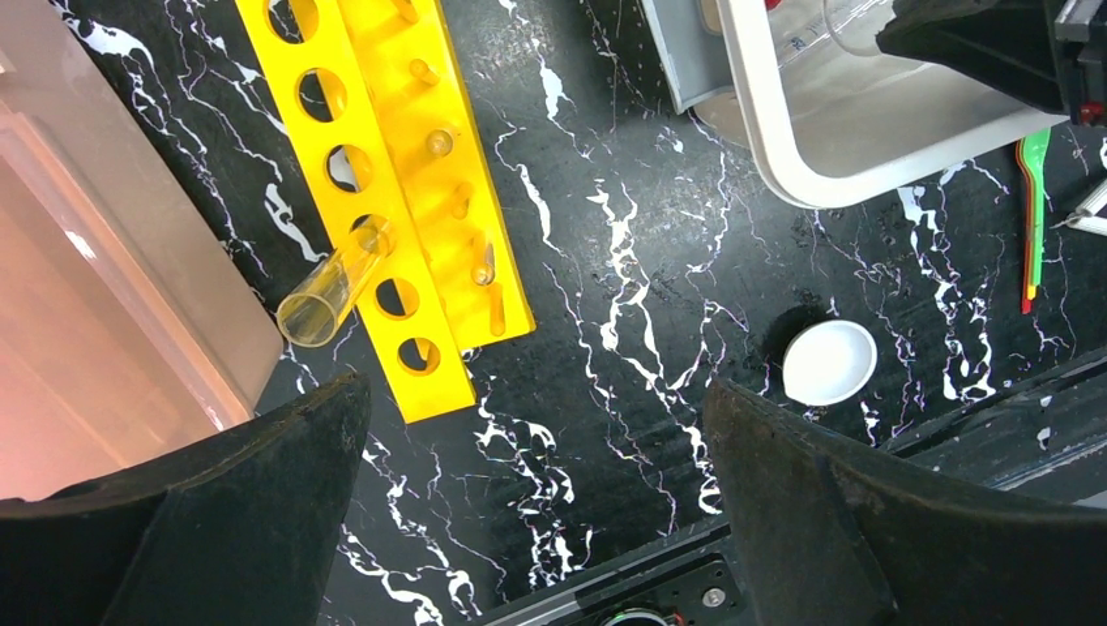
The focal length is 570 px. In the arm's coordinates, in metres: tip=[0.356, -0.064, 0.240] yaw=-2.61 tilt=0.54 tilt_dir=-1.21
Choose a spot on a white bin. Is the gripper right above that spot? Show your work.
White bin: at (873, 123)
Going straight down, the gripper lands at: (503, 233)
Error right in the picture ≈ 0.164 m
Error up in the picture ≈ 0.065 m
Picture right, in the arm's axes = (cos(yaw), sin(yaw)) = (cos(-2.61), sin(-2.61)) = (-0.862, -0.507)
Picture up, in the arm's axes = (-sin(yaw), cos(yaw)) = (0.507, -0.862)
Move = error right * picture right + error up * picture up = 0.164 * (-0.862, -0.507) + 0.065 * (0.507, -0.862) = (-0.108, -0.139) m
Goal = tip + move = (0.356, -0.064) + (-0.108, -0.139) = (0.248, -0.203) m
Distance to move = sqrt((-0.108)^2 + (-0.139)^2) = 0.176 m
Lined up (within 0.02 m)? 0.176 >= 0.02, so no
